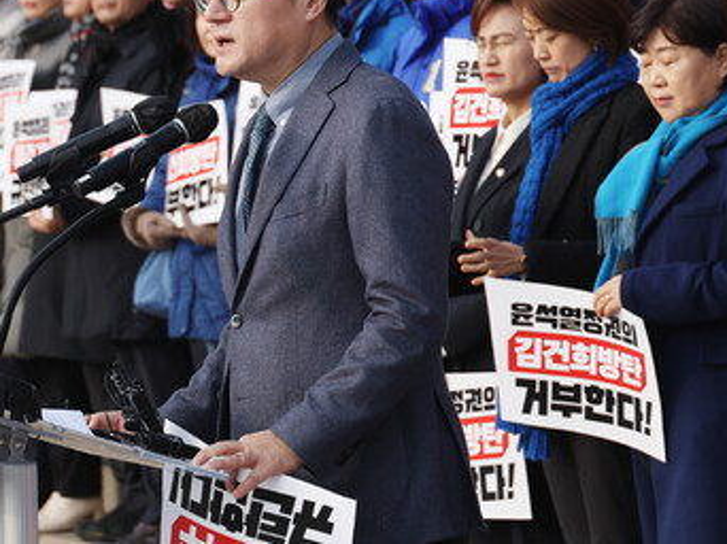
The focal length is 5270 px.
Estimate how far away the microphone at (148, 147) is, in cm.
894.5
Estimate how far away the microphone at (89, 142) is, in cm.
879.7
